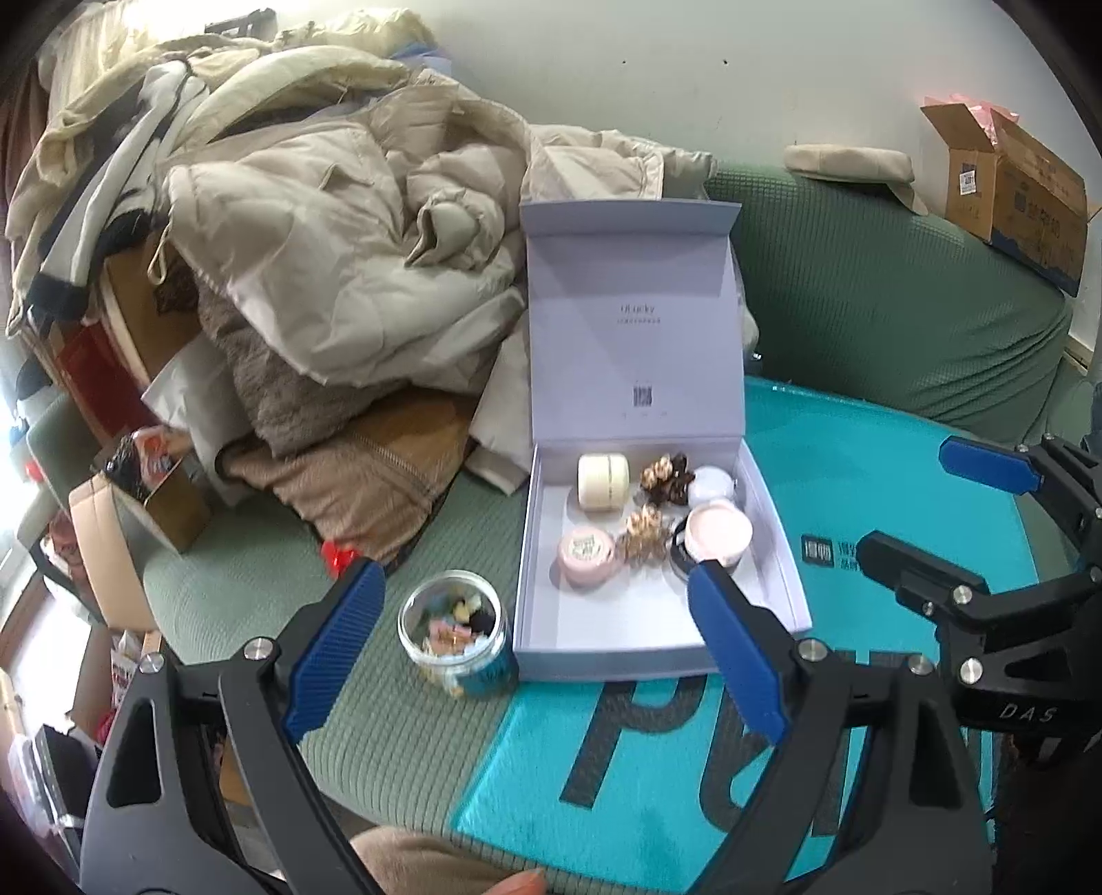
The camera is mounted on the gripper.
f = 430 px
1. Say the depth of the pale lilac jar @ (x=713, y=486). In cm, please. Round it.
38 cm
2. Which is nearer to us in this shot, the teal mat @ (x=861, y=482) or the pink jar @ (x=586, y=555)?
the pink jar
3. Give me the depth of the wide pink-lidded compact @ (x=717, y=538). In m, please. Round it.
0.31 m
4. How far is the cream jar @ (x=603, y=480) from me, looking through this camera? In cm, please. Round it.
38 cm
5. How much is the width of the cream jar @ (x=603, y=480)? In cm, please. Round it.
5 cm
